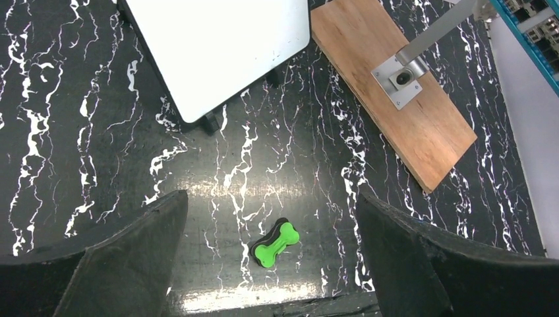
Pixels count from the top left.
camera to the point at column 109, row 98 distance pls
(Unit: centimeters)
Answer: 41.1 centimeters
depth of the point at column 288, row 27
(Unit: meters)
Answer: 0.476 meters
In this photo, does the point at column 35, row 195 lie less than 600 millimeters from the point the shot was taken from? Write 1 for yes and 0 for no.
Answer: 1
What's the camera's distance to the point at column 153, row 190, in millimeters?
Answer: 403 millimeters
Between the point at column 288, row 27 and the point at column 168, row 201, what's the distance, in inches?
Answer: 17.0 inches
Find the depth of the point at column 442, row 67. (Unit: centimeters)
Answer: 69.9 centimeters
